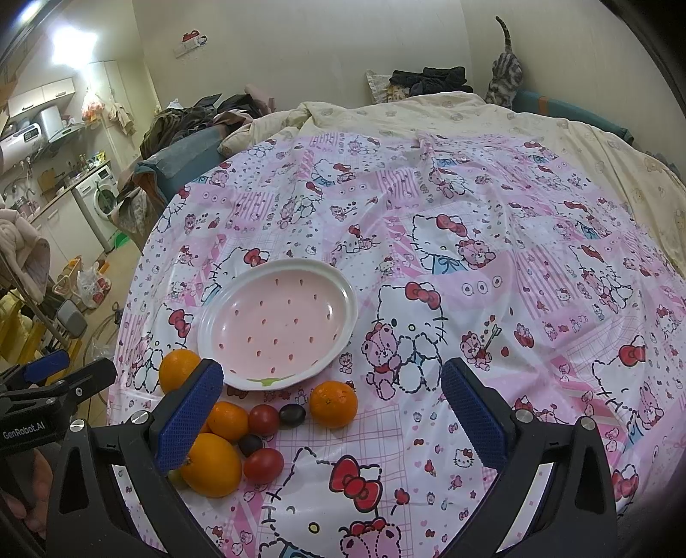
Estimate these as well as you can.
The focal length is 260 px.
What's the distance from my viewpoint to the surface at (x=279, y=61)?
(A) 182.7 cm
(B) 109.8 cm
(C) 66.0 cm
(D) 303.8 cm
B

What's the range from the camera to the surface at (x=151, y=338)?
(A) 19.6 cm
(B) 30.0 cm
(C) 12.7 cm
B

From this vantage point, how far off is the surface at (x=313, y=426)?
(A) 22.1 cm
(B) 14.9 cm
A

Guess how far the surface at (x=328, y=197) is from the lens.
(A) 31.8 cm
(B) 51.1 cm
(C) 19.8 cm
(D) 82.2 cm
B

